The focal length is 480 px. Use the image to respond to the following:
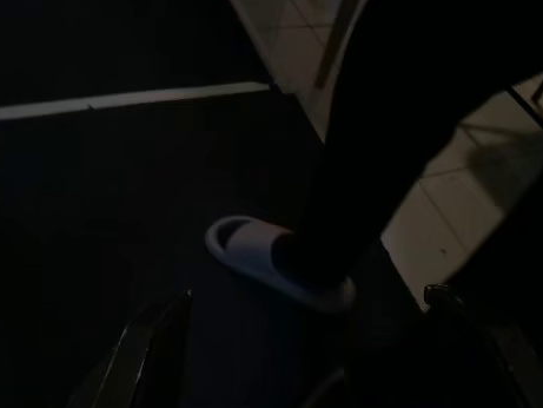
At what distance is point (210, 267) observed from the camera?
674mm

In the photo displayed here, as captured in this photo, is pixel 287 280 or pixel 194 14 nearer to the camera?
pixel 287 280

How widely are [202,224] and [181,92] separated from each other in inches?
11.37

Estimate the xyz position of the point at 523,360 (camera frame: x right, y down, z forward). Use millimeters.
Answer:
(40, 25, 75)

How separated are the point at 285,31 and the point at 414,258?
1.951 ft

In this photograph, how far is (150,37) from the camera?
941 mm

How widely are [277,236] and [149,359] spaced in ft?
1.859

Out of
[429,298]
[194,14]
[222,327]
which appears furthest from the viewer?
[194,14]

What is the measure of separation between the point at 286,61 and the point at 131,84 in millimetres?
328

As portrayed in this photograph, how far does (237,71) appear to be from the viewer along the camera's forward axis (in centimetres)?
94.0

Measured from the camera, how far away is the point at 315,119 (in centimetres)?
91.6

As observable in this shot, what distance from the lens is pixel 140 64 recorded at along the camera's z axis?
0.892 meters

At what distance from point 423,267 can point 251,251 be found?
0.302 meters

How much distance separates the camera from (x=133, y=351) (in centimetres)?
8.1

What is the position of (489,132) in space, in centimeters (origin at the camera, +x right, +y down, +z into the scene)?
(46.6, -15.1, 102.7)

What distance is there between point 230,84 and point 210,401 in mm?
578

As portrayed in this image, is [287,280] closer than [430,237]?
Yes

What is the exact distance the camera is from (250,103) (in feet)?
2.943

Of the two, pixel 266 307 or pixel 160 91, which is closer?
pixel 266 307

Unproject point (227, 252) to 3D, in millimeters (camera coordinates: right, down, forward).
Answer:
(-61, 70, 677)

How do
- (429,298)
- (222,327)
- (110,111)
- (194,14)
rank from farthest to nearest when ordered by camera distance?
(194,14)
(110,111)
(222,327)
(429,298)

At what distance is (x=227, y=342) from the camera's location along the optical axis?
2.021 ft

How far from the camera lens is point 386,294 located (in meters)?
0.722
